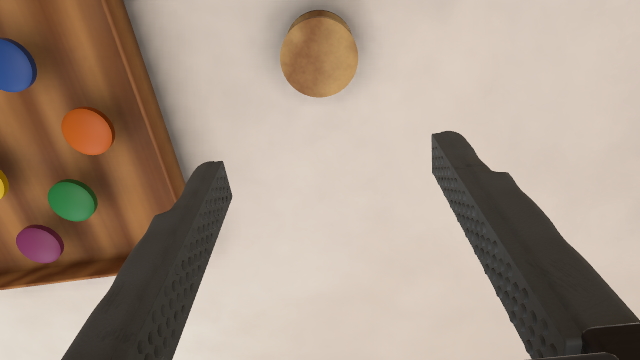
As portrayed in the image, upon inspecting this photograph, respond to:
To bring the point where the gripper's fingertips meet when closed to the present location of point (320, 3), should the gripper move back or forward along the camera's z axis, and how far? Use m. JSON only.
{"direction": "forward", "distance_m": 0.170}

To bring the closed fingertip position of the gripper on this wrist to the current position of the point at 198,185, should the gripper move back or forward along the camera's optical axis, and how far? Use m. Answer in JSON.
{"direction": "back", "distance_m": 0.020}

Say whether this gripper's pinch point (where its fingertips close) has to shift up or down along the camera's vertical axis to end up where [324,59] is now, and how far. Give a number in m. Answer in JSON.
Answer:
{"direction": "up", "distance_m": 0.080}

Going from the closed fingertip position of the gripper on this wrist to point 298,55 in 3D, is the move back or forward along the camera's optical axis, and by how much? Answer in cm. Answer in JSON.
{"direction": "forward", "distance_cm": 13.3}

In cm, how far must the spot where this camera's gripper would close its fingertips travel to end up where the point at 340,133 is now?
22.4

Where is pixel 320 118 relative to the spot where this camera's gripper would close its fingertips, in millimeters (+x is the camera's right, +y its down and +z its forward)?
(-3, -50, 214)

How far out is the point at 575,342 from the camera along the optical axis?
0.073 meters

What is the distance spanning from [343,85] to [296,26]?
53 mm

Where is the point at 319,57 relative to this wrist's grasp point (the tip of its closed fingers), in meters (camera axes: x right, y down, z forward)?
(-0.004, -0.081, 0.133)

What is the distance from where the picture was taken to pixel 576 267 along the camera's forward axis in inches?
3.44

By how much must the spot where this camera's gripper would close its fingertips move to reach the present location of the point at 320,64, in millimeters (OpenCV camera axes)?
(-3, -77, 136)

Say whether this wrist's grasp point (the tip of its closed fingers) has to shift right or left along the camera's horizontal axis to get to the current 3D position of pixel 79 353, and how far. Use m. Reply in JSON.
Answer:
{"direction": "left", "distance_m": 0.052}

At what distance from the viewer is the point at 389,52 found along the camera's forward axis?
13.99 inches

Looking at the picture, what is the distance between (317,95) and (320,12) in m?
0.071

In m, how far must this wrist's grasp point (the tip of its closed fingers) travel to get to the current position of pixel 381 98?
0.221

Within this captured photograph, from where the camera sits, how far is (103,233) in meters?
0.434

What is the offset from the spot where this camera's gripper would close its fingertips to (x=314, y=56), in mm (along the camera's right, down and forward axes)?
(-7, -82, 133)

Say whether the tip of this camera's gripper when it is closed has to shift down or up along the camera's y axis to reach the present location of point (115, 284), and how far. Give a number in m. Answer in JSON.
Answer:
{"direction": "down", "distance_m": 0.031}

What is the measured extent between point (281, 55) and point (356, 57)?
0.054 meters

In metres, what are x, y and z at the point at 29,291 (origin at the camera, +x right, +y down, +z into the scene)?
(-0.325, 0.125, 0.475)
